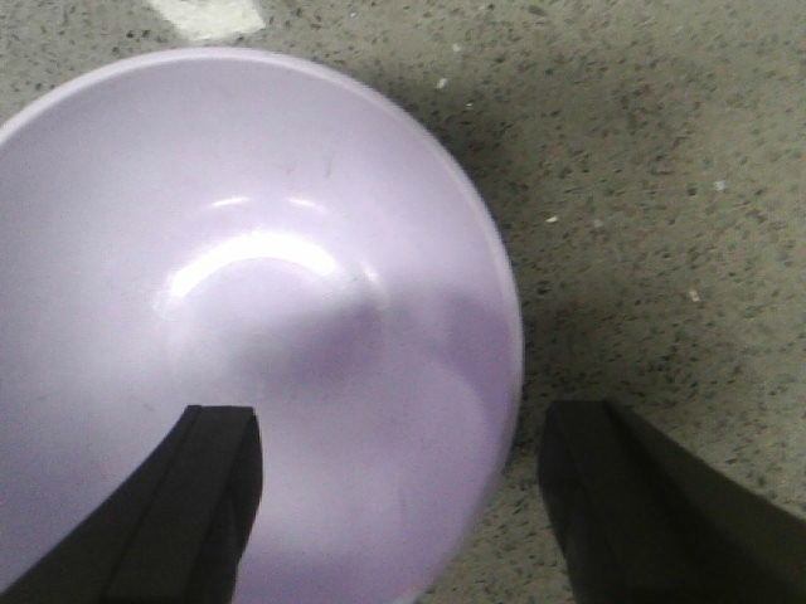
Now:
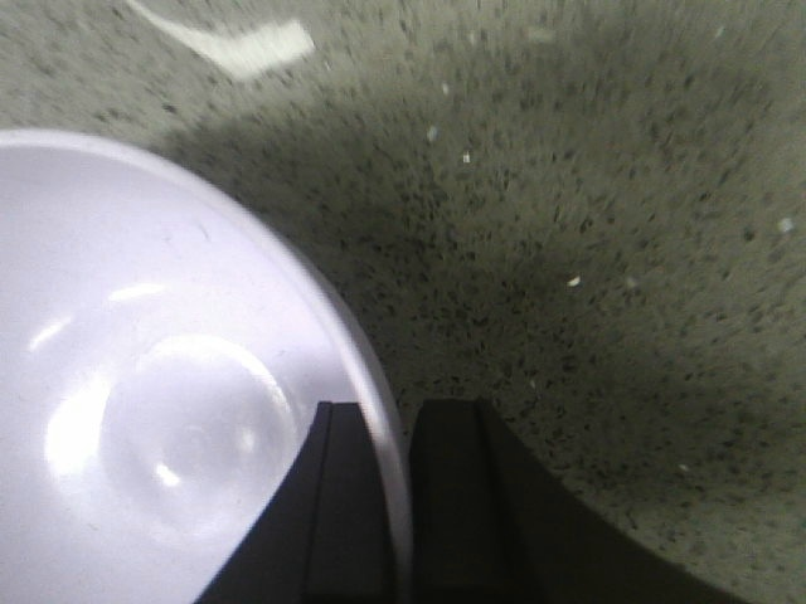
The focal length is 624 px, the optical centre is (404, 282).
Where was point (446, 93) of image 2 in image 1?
[456, 51]
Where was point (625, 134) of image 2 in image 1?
[601, 101]
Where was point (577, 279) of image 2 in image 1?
[554, 218]
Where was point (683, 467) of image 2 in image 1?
[629, 376]
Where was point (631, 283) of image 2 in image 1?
[598, 223]
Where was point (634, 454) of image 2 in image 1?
[591, 364]
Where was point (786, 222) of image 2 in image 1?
[720, 182]
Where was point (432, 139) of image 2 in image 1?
[442, 86]
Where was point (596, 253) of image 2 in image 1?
[571, 197]
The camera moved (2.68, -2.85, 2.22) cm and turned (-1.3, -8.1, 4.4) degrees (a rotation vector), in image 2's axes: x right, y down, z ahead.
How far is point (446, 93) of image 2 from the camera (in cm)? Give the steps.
In image 1: (456, 51)
Lens distortion: small
Without the rotation = (456, 51) rotated by (1.3, 8.1, -4.4) degrees = (528, 23)
Shift in x = 528 - 446 = 82 px
Pixels from centre = 528 - 404 = 124 px
Depth = (focal length * move right - pixels from centre * move ahead) / shift = (624 * 2.68 - 124 * 2.22) / 82 = (1672.32 - 275.28) / 82 = 1397.04 / 82 = 17.0 cm
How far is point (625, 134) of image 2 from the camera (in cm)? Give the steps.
In image 1: (601, 101)
Lens distortion: small
Without the rotation = (601, 101) rotated by (1.3, 8.1, -4.4) degrees = (689, 56)
Shift in y = 56 - 134 = -78 px
Pixels from centre = 56 - 282 = -226 px
Depth = (focal length * move down - pixels from centre * move ahead) / shift = (624 * (-2.85) - (-226) * 2.22) / (-78) = (-1778.4 - (-501.72)) / (-78) = -1276.68 / (-78) = 16.4 cm
